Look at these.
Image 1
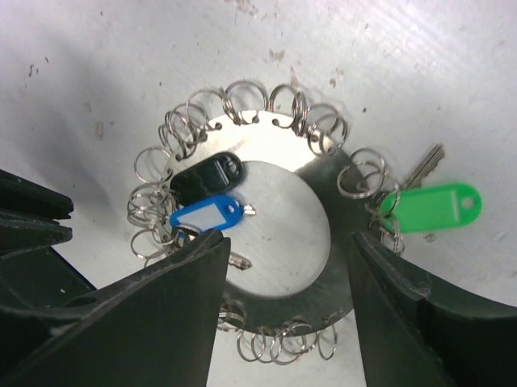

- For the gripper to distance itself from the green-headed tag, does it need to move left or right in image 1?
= left
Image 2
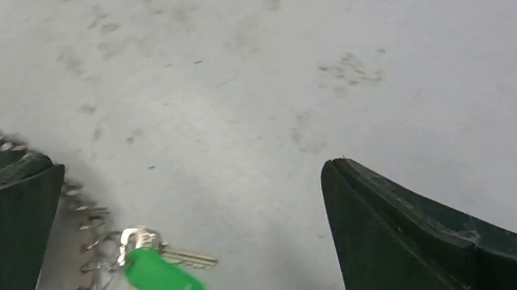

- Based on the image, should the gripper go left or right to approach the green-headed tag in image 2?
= left
